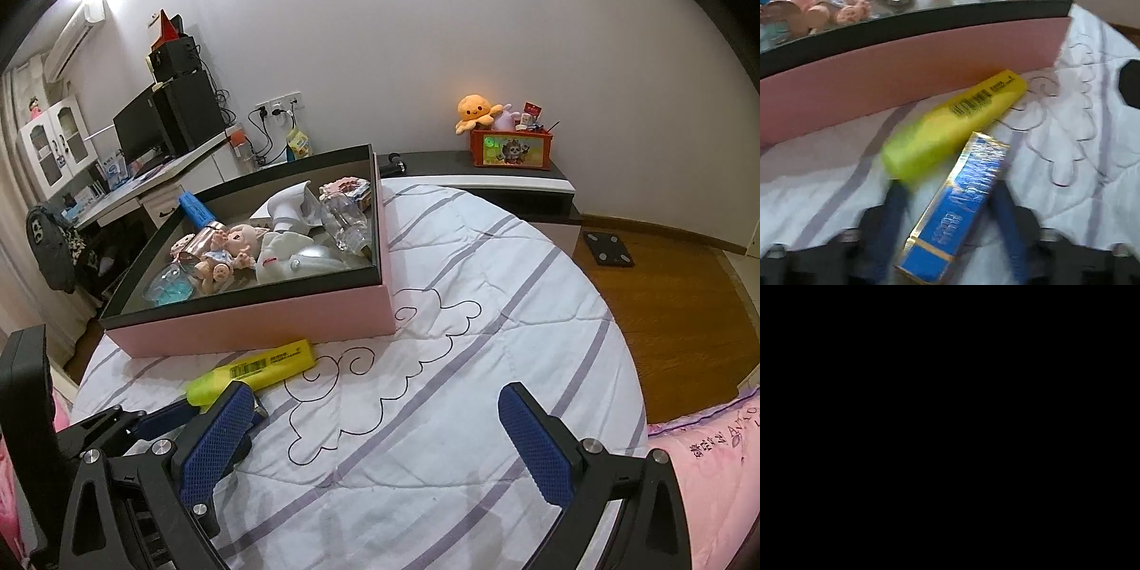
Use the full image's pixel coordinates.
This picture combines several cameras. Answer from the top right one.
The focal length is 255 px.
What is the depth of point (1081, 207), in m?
0.119
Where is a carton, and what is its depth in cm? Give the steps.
Location: (952, 218)
Edge pixels: (934, 198), (975, 221)
Size in pixels = √((975 - 934)² + (221 - 198)²) = 47 px
Actual size ≈ 2.0 cm
Depth = focal length · actual size / size in pixels = 255 · 2.0 / 47 = 10.9 cm
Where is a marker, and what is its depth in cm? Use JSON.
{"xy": [952, 123], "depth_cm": 13.1}
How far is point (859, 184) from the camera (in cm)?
11.9
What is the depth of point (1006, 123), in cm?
15.2
